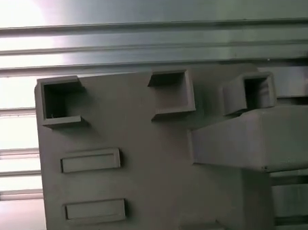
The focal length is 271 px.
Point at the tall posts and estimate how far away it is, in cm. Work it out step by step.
Position in the image: (250, 141)
Edges: (249, 110), (254, 169)
Apparent span = sqrt((254 - 249)^2 + (169 - 110)^2) = 59 px
Real span ≈ 2.7 cm
Depth = focal length * real span / apparent span = 271 * 2.7 / 59 = 12.4 cm
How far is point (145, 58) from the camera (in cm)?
26.5
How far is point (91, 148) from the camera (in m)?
0.26
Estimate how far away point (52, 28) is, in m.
0.27
